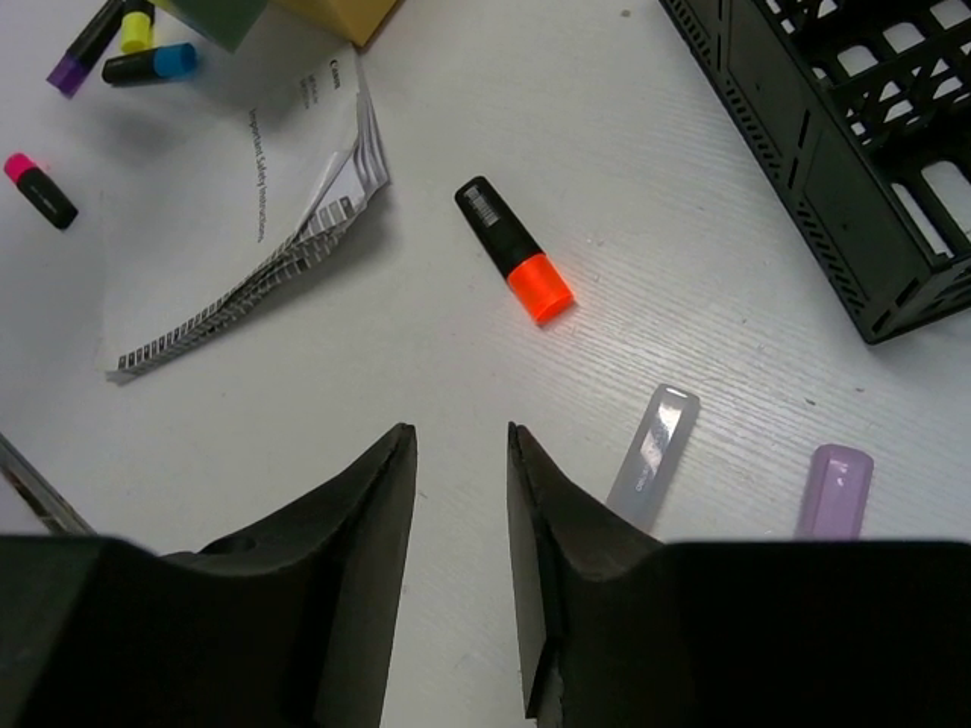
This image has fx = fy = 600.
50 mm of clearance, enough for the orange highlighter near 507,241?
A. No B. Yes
B.
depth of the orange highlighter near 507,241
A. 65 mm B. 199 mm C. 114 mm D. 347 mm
D.
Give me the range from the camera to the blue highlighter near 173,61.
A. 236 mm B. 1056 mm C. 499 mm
C.
